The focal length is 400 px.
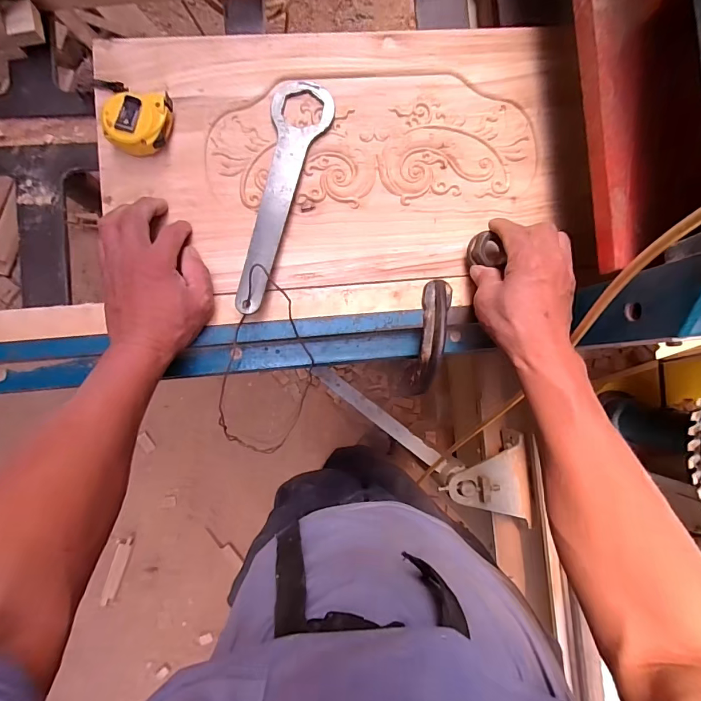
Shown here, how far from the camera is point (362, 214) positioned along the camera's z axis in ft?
1.461

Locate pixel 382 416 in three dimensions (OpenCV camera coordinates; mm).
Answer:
(59, 120, 736)

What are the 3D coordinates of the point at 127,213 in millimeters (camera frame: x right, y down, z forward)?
(-210, -129, 381)

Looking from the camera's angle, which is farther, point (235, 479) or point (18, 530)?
point (235, 479)

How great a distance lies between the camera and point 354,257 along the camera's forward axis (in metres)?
0.437

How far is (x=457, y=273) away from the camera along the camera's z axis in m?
0.447

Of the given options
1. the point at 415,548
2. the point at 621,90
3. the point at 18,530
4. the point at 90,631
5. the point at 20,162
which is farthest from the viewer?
the point at 90,631

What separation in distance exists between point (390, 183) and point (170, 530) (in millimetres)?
1266

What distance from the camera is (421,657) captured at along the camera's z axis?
0.807 ft

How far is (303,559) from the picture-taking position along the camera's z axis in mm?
408

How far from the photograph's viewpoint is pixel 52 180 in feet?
1.551

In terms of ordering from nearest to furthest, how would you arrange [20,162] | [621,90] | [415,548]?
[621,90] < [415,548] < [20,162]

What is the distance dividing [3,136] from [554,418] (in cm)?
67.3

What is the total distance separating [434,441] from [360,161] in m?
0.797

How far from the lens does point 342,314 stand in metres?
0.440

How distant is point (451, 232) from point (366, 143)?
5.37 inches

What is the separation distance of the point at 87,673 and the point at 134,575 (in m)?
0.274

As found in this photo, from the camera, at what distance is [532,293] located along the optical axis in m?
0.347

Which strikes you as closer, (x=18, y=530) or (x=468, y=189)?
(x=18, y=530)

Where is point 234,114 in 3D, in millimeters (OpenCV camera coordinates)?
(-126, -257, 438)

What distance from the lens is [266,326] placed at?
0.434 m

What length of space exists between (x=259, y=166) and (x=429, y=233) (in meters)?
0.200

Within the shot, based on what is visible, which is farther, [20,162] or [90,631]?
[90,631]
